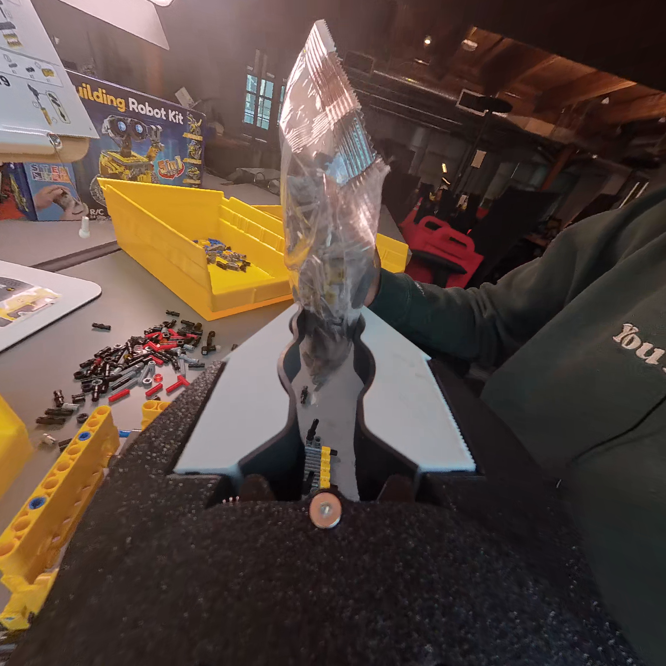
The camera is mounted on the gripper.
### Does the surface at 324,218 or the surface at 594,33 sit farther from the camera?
The farther one is the surface at 594,33.

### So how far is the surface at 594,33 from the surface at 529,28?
Just about 0.60 m.

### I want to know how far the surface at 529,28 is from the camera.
Depth: 2.81 m.

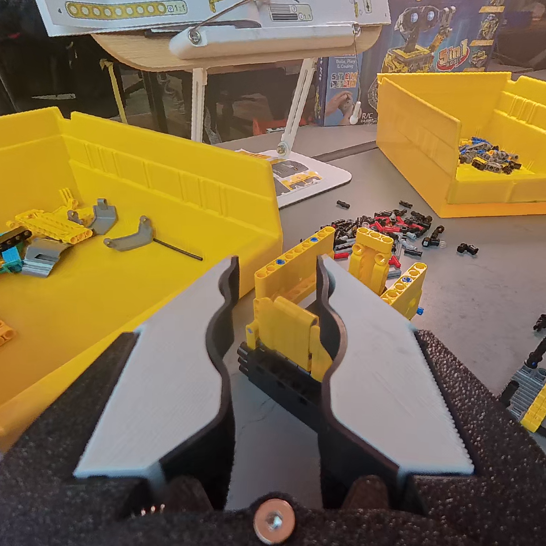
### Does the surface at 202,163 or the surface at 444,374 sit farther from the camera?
The farther one is the surface at 202,163.

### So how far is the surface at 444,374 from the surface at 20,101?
Just about 2.59 m.

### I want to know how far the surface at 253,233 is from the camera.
Depth: 0.28 m.

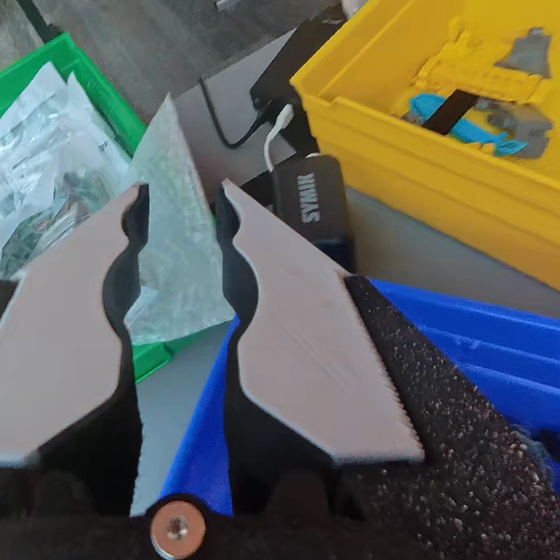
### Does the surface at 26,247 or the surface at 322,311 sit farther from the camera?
The farther one is the surface at 26,247.

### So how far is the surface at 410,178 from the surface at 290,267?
Just about 0.23 m.

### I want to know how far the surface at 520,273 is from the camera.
Depth: 0.33 m.

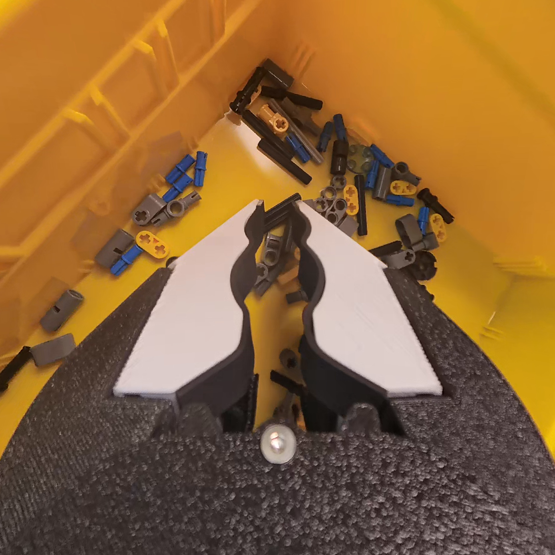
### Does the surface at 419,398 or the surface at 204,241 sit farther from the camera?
The farther one is the surface at 204,241.

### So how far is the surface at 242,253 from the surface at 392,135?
Just about 0.10 m.

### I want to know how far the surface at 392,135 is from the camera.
Depth: 0.15 m.

